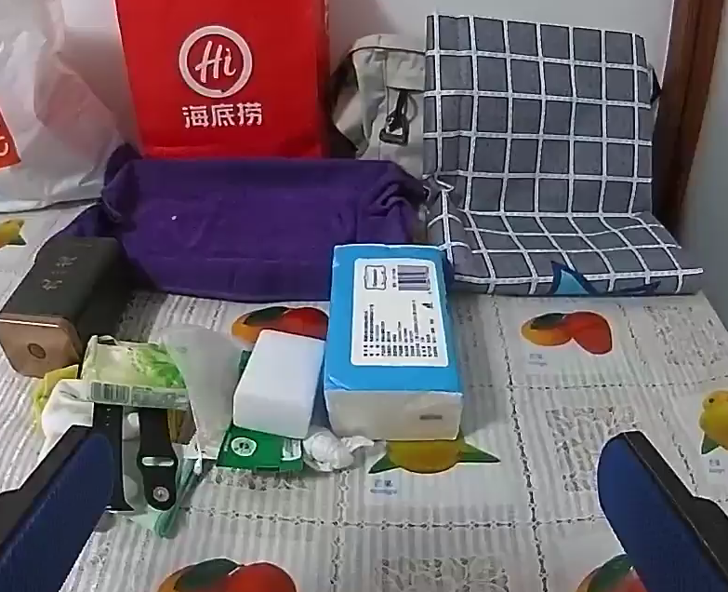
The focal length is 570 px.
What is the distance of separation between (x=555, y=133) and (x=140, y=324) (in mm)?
464

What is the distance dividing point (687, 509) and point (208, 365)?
35.9cm

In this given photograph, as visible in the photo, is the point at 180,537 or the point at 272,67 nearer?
the point at 180,537

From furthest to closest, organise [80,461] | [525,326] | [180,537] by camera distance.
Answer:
[525,326], [180,537], [80,461]

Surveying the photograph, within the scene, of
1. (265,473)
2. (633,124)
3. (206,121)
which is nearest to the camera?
(265,473)

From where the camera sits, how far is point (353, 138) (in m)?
0.67

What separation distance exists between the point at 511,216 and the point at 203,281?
327 millimetres

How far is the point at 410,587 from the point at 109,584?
18.4 cm

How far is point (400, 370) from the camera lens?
36.9 cm

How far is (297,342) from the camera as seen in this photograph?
16.29 inches

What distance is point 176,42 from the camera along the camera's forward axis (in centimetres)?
57.1

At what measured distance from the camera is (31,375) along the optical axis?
1.406ft

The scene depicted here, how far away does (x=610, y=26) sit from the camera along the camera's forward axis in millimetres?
666

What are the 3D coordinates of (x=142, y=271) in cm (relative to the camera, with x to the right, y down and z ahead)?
(-20.4, -2.1, 50.1)

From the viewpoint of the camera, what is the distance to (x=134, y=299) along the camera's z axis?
0.51 m

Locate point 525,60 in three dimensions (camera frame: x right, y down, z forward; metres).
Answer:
(0.173, -0.248, 0.555)

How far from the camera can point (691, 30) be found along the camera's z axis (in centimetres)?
62.2

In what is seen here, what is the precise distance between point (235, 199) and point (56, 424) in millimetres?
366

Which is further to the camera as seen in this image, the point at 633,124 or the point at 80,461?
the point at 633,124

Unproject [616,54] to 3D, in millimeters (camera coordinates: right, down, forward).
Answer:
(287, -269, 560)

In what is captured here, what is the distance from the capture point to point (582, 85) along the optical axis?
56.9cm

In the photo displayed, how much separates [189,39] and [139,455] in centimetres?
45.1

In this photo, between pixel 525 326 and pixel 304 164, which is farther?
pixel 304 164
